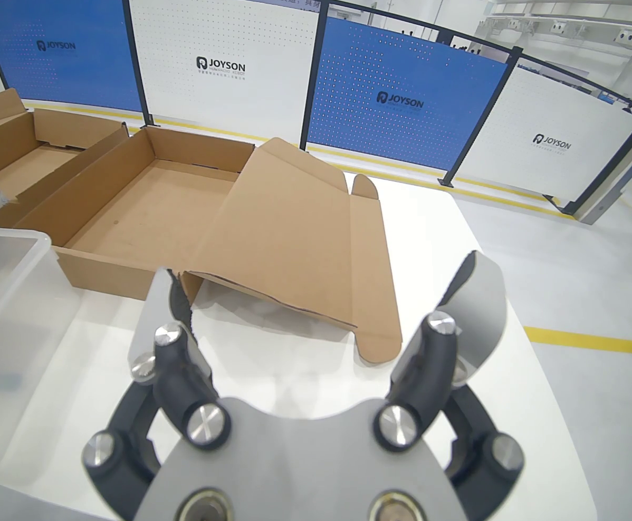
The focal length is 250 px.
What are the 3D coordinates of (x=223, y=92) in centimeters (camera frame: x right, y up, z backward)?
(-79.9, 146.6, -209.6)

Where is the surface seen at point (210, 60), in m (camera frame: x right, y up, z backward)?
(-0.857, 1.630, -1.916)

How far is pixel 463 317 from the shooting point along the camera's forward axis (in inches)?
3.05

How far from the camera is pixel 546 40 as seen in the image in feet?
7.630

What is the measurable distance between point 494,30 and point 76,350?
12.889 feet

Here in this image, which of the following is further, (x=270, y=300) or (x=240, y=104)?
(x=240, y=104)

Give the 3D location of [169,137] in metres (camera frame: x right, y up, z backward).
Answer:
(-0.280, 0.234, -0.456)

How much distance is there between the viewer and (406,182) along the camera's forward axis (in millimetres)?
2352

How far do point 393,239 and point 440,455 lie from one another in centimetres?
31.0

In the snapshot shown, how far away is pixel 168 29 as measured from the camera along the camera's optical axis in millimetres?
1757

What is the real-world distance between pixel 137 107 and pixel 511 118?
11.033 feet

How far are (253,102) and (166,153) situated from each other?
206.3cm

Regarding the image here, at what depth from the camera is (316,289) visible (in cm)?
30.2

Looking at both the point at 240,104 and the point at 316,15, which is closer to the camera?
the point at 316,15

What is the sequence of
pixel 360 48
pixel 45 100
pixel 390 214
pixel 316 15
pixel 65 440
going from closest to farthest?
pixel 65 440, pixel 390 214, pixel 316 15, pixel 360 48, pixel 45 100

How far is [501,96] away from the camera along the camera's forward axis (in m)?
1.962

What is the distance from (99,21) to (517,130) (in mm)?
3590

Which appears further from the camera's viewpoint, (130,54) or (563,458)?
(130,54)

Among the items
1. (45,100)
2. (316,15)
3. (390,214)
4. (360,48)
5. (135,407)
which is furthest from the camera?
(45,100)

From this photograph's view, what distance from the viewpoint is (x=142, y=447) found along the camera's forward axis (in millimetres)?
66

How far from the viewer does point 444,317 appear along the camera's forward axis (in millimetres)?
76

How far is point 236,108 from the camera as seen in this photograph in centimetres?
219.1

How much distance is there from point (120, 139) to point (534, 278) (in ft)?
7.628
